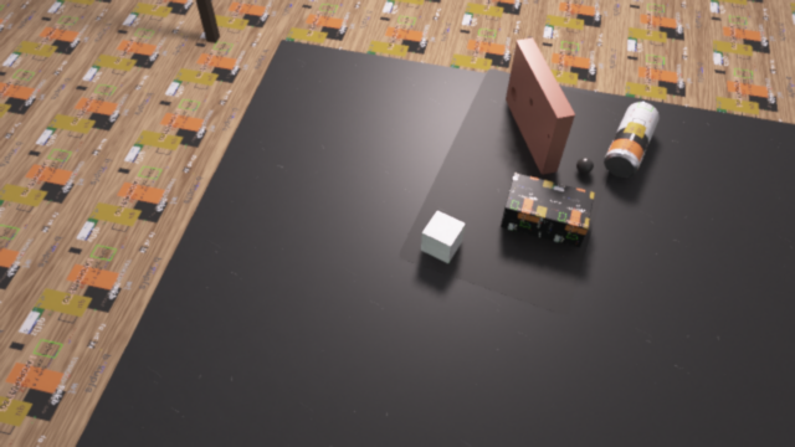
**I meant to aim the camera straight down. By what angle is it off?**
36°.

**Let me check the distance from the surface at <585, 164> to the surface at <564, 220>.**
14.4cm.

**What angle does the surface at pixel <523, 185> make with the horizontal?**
0°.

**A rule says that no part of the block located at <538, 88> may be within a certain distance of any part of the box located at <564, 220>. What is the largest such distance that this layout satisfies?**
5.4cm.

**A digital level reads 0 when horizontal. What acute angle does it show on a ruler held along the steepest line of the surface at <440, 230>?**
0°.

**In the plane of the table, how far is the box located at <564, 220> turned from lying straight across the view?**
18°.

